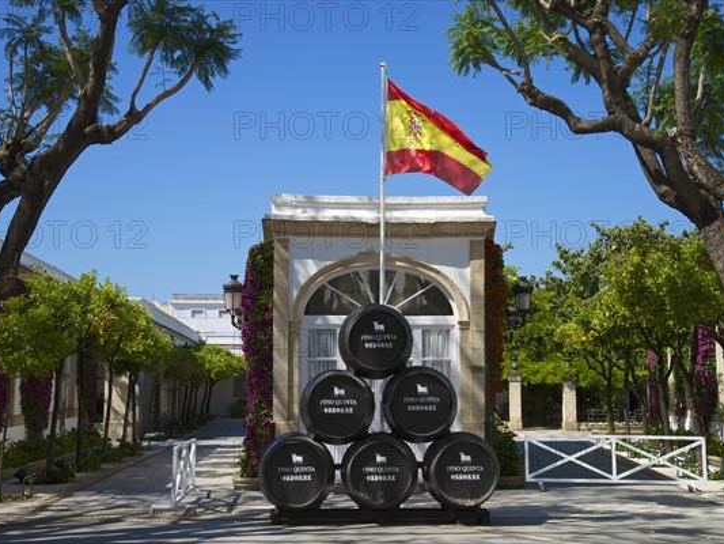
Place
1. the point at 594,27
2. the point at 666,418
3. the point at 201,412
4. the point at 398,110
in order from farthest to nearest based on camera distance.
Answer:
1. the point at 201,412
2. the point at 666,418
3. the point at 398,110
4. the point at 594,27

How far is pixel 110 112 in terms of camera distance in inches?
648

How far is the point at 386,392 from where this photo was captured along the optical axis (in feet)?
41.9

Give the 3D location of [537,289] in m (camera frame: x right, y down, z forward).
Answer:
(8.53, 0.83, 46.65)

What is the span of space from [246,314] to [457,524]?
6.19 meters

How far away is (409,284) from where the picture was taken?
17.2m

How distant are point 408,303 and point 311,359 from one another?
78.0 inches

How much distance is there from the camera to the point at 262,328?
17056 millimetres

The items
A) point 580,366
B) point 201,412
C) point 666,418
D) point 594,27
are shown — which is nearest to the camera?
point 594,27

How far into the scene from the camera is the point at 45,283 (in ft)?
59.4

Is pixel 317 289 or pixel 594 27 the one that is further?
pixel 317 289

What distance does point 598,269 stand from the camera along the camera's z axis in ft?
152

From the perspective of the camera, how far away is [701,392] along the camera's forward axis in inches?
1089

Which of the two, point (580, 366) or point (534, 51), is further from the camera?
point (580, 366)

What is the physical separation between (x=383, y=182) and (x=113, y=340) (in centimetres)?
1071

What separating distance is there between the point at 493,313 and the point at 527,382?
26516 mm

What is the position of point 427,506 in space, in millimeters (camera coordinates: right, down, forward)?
(978, 3515, 14378)

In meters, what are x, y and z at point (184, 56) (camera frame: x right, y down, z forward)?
(-2.63, -3.19, 14.20)

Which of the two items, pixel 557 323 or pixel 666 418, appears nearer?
pixel 666 418

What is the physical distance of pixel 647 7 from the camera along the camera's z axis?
1319 centimetres

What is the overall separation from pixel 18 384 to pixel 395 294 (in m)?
13.1

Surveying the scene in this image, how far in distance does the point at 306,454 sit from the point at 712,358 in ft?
61.4

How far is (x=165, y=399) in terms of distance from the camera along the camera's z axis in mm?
43952
